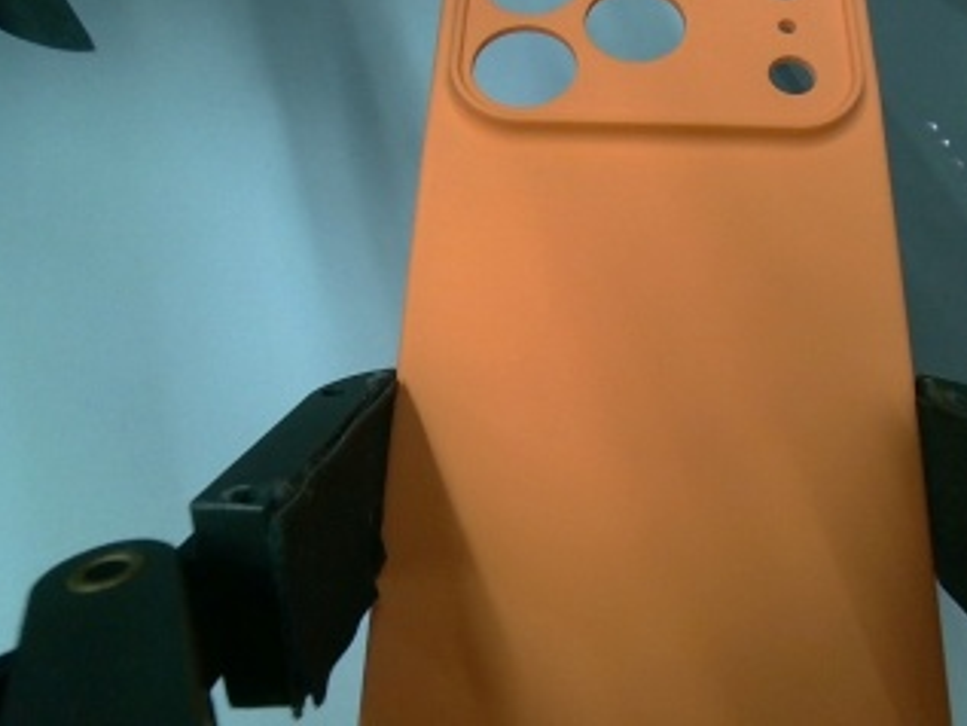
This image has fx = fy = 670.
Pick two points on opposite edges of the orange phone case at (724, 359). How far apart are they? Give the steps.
Real size: about 6.5 cm
Edges: (401, 359), (907, 359)
Apparent size = 907 - 401 = 506 px
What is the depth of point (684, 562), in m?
0.08
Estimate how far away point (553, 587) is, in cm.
7.7
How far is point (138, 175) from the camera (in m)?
0.19
